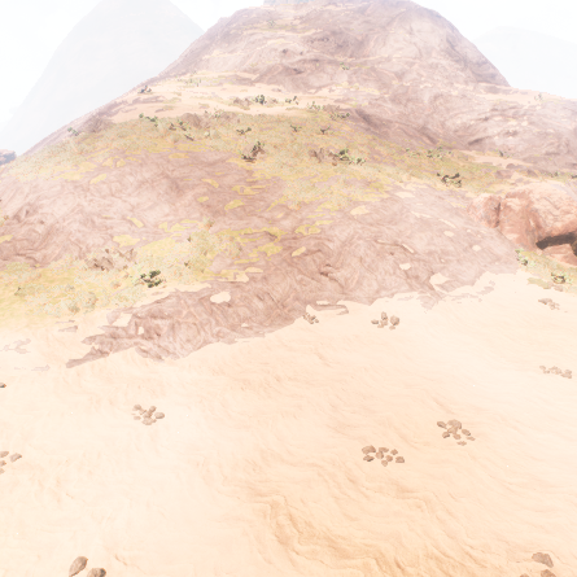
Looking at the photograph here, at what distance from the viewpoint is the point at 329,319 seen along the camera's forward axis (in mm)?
11099

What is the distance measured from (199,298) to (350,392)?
15.0 feet

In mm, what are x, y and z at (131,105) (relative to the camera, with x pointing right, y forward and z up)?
(-9311, 26093, 10691)

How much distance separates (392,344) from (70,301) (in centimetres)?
770

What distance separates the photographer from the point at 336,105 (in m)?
29.2

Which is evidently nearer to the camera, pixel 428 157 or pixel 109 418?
pixel 109 418

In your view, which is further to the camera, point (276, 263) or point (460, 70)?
point (460, 70)

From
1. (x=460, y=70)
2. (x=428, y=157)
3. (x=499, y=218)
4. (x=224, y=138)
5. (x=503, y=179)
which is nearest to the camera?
(x=499, y=218)

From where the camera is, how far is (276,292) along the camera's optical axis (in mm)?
11445

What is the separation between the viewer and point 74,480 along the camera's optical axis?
216 inches

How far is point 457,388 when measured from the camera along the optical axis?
8.04 m

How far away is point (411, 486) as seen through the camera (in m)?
5.39

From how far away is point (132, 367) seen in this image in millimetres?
8755

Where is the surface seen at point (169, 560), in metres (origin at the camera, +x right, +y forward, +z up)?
(-1.31, 4.28, -3.00)

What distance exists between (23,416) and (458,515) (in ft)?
22.4

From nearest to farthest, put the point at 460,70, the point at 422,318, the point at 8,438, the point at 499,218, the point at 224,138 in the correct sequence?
the point at 8,438 → the point at 422,318 → the point at 499,218 → the point at 224,138 → the point at 460,70

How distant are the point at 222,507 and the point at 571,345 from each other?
941 cm

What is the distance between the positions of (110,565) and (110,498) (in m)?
1.07

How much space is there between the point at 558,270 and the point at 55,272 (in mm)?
16320

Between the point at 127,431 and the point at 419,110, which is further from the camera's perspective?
the point at 419,110

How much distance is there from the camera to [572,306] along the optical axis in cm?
1250

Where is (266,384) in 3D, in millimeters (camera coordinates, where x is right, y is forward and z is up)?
(-440, 8162, -1950)

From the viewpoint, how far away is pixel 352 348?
32.2 feet
